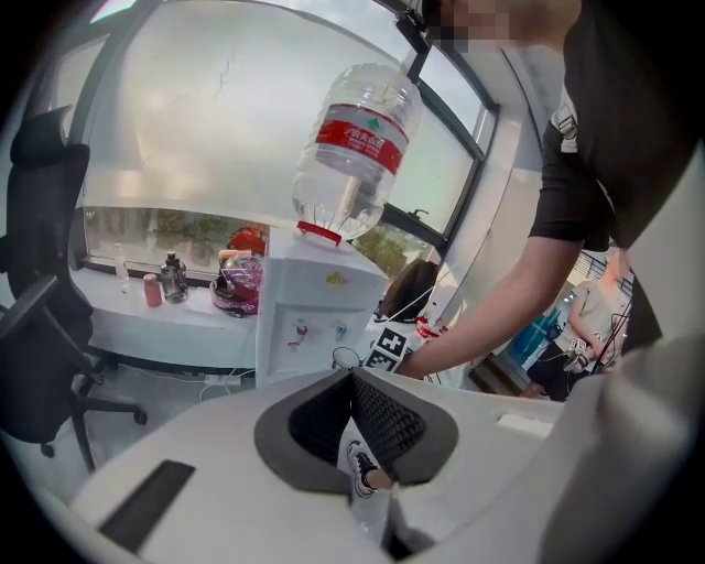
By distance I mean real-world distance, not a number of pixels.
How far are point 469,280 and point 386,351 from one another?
3.957 ft

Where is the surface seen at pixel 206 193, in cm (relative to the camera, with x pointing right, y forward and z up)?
(-70.4, 60.0, 43.2)

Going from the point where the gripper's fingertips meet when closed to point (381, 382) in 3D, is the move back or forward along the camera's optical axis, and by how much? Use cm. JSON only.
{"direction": "back", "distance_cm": 3.2}

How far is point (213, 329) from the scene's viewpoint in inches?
22.56

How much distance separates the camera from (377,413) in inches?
2.69

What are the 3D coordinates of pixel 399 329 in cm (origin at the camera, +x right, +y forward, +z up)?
(33.9, 112.0, -34.0)

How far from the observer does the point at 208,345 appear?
595 millimetres

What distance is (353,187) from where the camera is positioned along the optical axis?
0.323 m

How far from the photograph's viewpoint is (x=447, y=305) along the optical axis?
1.272m

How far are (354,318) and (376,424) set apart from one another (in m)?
0.406

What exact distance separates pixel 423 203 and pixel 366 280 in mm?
1010

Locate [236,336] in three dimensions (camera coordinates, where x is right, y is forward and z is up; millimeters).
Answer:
(-507, 630, -243)

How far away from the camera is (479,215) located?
109.1 centimetres

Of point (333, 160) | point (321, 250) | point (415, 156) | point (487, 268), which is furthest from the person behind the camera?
point (487, 268)

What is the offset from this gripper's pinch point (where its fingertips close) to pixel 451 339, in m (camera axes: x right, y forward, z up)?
(0.187, 0.176, -0.060)

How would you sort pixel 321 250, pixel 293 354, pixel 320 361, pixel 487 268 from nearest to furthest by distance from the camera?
pixel 321 250 < pixel 293 354 < pixel 320 361 < pixel 487 268

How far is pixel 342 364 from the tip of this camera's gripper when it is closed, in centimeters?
34.9

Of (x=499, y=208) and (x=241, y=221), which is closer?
(x=241, y=221)

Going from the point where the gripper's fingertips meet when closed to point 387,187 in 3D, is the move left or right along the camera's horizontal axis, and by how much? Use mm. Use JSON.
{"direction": "right", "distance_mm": 78}

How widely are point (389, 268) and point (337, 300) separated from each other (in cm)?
107.3

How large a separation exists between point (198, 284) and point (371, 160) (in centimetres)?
99.2

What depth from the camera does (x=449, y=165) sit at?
3.244ft

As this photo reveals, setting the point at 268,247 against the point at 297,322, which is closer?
the point at 268,247

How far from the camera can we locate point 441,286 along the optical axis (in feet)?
4.388

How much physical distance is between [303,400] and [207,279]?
1020 millimetres

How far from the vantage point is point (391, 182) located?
36.1 centimetres

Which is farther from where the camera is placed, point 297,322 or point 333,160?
point 297,322
